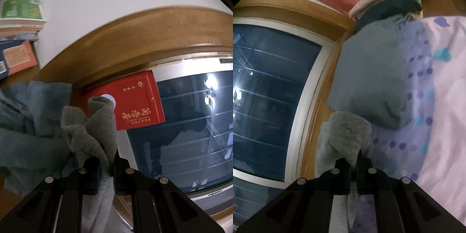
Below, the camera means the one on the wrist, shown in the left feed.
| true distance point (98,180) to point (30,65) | 11.9 inches |
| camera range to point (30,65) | 7.8 inches |
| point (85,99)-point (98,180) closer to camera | point (98,180) |
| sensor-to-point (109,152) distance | 4.0 inches |
